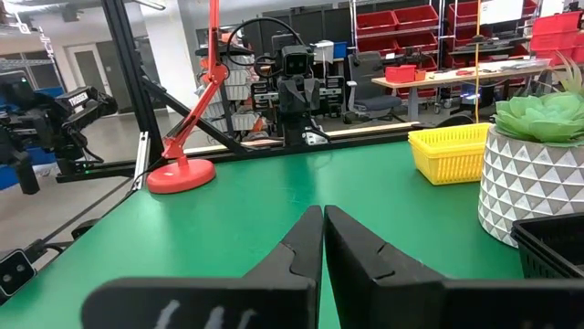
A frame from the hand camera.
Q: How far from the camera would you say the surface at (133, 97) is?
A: 72.2 cm
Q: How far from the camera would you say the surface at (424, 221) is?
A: 40.9 cm
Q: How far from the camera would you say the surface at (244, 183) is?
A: 61.9 cm
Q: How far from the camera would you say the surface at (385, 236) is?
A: 39.1 cm
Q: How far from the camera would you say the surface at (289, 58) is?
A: 56.0 cm
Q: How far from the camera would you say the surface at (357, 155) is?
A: 69.3 cm
